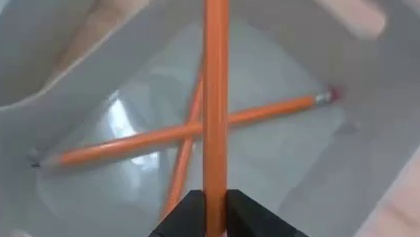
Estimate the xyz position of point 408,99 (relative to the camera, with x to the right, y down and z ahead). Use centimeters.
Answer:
(9.4, -0.9, 16.6)

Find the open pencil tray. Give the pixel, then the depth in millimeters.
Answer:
(384, 93), 186 millimeters

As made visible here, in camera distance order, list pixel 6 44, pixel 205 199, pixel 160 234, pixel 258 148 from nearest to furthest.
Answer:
pixel 160 234
pixel 205 199
pixel 6 44
pixel 258 148

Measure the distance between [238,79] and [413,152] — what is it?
112 mm

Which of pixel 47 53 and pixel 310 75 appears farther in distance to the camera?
pixel 310 75

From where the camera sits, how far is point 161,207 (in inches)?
7.51

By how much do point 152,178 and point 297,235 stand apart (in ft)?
0.440

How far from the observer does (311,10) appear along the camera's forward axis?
19.3cm

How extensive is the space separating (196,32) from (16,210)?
154 millimetres

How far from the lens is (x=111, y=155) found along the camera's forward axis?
0.191 meters

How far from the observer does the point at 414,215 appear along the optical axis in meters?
0.225

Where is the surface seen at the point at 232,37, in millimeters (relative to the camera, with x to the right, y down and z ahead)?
(15, -54, 228)

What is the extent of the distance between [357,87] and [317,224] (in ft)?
0.289

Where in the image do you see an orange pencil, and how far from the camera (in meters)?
[214, 81], 0.096 meters

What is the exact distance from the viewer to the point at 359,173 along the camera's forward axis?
16.5cm

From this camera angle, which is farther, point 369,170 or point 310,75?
point 310,75

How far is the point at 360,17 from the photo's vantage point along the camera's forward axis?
0.261 m

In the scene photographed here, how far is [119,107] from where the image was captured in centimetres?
20.1

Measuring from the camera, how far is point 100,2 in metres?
0.224
